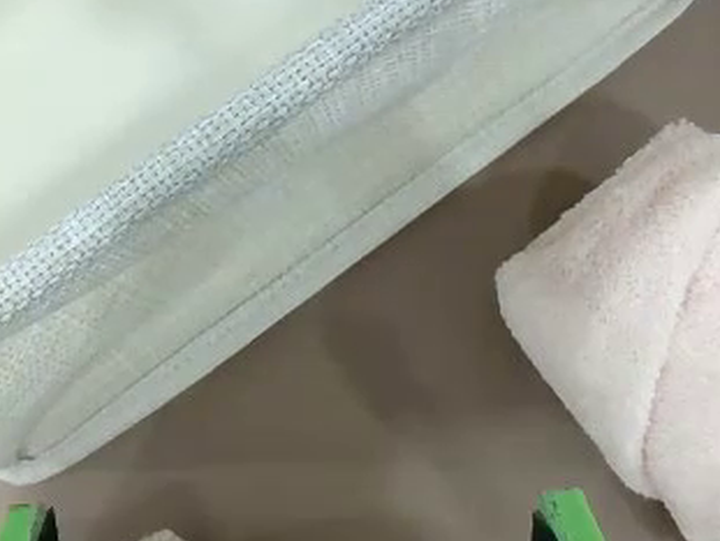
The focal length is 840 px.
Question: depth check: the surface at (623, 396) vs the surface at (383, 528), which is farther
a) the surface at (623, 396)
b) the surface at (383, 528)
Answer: b) the surface at (383, 528)

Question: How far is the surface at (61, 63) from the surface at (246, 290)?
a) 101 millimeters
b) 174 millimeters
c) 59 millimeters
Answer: a) 101 millimeters

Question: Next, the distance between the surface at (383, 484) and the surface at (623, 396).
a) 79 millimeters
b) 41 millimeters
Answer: a) 79 millimeters

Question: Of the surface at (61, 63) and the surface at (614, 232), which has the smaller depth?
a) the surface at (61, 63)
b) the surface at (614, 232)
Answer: b) the surface at (614, 232)

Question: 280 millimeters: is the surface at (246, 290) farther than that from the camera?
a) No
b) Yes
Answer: a) No

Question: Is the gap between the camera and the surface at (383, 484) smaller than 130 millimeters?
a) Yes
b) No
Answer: b) No

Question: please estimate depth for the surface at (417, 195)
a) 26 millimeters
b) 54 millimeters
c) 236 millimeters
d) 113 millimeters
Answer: c) 236 millimeters

